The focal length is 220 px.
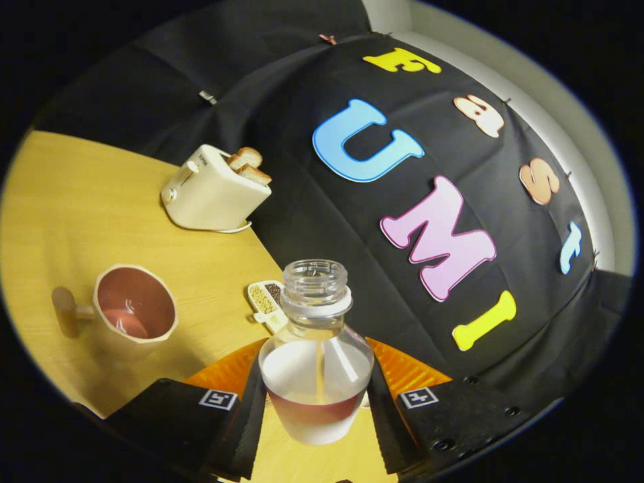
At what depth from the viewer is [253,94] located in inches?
29.35

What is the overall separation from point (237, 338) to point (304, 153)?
63.2 centimetres

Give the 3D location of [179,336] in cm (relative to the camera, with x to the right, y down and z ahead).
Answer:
(-17.8, 13.3, 20.7)

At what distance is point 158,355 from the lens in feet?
0.517

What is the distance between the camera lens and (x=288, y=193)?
0.673 m

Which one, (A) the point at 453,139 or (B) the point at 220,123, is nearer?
(A) the point at 453,139

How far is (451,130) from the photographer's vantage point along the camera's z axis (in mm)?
575

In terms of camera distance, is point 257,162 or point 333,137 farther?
point 333,137

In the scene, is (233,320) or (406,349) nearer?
(233,320)

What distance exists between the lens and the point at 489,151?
55.1cm

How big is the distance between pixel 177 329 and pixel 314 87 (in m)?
0.968

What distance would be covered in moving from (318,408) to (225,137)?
1.018 meters

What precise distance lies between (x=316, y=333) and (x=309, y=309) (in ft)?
0.052

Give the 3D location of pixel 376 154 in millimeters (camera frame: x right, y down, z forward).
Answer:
(167, -311, 620)

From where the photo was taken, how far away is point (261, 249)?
2.051ft

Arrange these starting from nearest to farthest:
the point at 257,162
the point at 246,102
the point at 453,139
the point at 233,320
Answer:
the point at 233,320
the point at 257,162
the point at 453,139
the point at 246,102

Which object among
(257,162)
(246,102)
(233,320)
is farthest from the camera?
(246,102)

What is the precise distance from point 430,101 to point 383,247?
0.667 metres

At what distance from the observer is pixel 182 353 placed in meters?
0.188

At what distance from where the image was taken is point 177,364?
0.167 metres

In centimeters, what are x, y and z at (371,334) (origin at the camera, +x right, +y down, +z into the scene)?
(15.8, 33.2, 62.0)

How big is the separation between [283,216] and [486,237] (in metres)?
0.663

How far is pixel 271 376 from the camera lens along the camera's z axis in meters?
0.087
